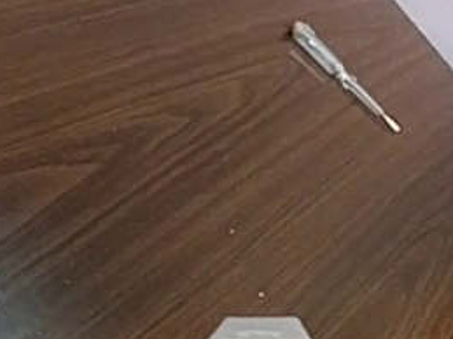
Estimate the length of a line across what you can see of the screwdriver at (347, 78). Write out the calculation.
Actual size ≈ 13.5 cm
Edge pixels: (293, 24), (399, 131)
Apparent size = √((399 - 293)² + (131 - 24)²) = 151 px
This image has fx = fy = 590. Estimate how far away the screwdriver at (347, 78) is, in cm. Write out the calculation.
Distance = focal length × actual size / apparent size = 590 × 13.5 / 151 = 52.7 cm
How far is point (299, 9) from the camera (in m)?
0.544
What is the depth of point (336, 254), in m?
0.392
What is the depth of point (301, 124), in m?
0.449
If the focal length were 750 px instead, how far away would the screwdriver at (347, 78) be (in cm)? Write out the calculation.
Distance = focal length × actual size / apparent size = 750 × 13.5 / 151 = 67.1 cm
